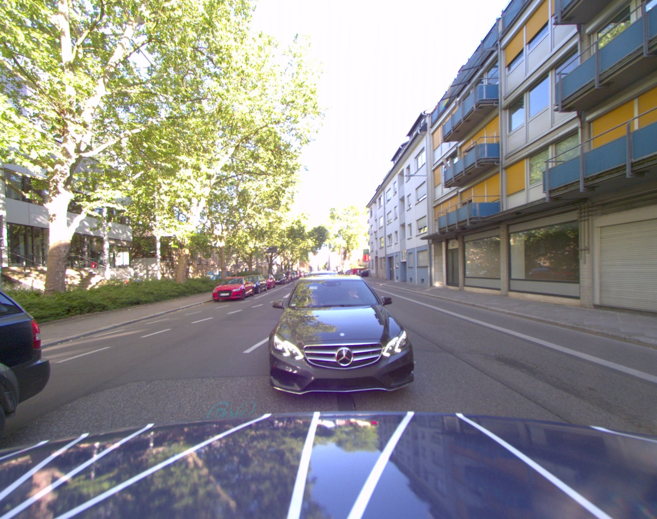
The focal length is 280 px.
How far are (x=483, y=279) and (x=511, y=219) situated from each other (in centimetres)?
411

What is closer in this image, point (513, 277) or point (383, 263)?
point (513, 277)

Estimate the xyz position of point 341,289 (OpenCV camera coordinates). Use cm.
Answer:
(22, 55, 490)

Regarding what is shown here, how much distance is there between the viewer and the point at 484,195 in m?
15.1

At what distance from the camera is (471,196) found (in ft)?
53.9

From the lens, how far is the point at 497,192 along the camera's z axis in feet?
46.3

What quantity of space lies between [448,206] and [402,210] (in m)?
11.4

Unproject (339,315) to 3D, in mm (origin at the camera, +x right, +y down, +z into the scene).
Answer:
(159, 881, 4313)

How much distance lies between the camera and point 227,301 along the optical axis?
55.6 feet

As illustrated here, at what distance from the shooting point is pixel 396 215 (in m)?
32.5

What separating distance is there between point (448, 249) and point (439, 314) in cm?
1014

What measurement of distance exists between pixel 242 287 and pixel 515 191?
14631 mm

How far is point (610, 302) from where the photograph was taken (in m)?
8.73

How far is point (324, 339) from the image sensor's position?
10.7 ft

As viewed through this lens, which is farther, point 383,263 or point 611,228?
point 383,263

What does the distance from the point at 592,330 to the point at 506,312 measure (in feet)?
10.1

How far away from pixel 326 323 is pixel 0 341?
3287 mm

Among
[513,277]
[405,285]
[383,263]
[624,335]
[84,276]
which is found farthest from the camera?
[383,263]

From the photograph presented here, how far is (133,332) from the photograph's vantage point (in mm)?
8294

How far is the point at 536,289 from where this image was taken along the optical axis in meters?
11.6

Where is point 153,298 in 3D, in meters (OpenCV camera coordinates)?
(-9.26, 2.05, 14.16)

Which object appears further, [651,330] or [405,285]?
[405,285]

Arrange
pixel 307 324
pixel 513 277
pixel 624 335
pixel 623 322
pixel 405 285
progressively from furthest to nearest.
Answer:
pixel 405 285, pixel 513 277, pixel 623 322, pixel 624 335, pixel 307 324
